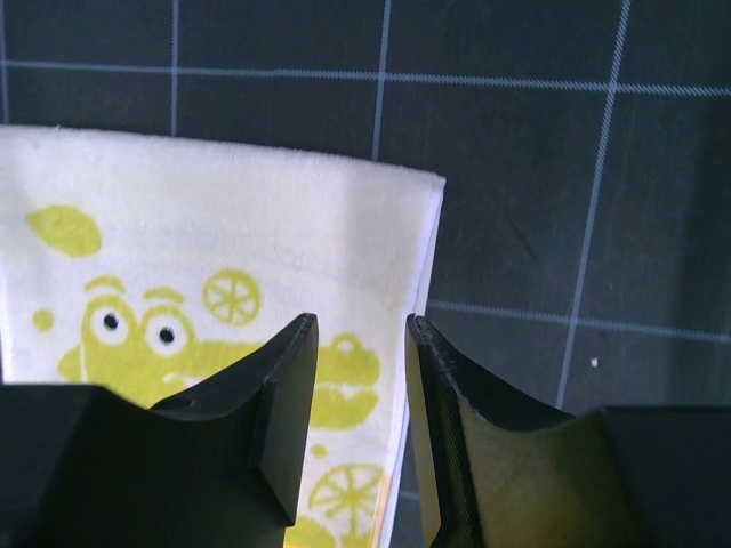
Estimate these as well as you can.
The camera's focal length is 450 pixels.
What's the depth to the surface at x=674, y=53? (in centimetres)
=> 19.2 centimetres
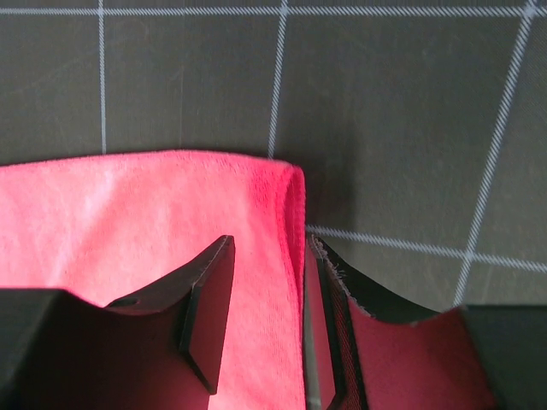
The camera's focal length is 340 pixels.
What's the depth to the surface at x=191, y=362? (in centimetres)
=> 7.6 centimetres
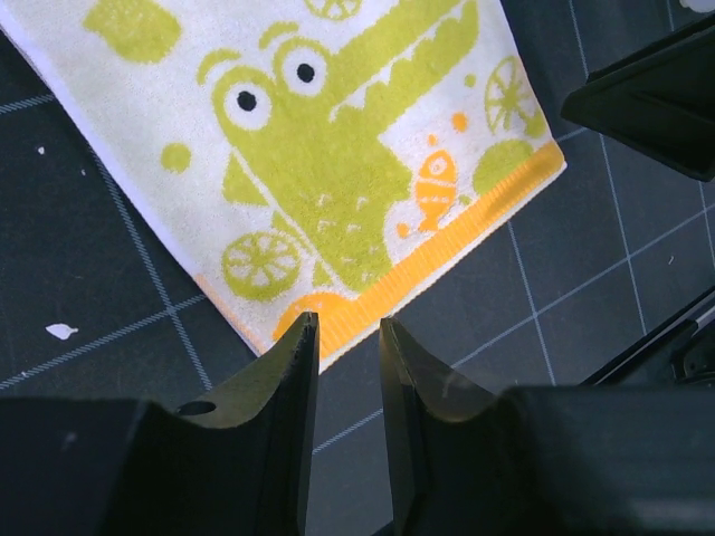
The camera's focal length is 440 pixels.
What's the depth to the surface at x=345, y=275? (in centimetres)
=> 24.3 centimetres
